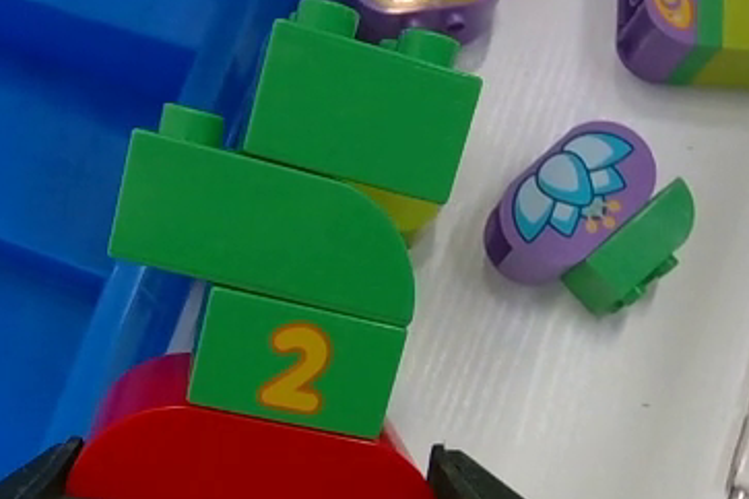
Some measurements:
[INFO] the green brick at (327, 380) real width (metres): 0.018
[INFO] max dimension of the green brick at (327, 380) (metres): 0.031
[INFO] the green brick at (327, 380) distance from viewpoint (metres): 0.127
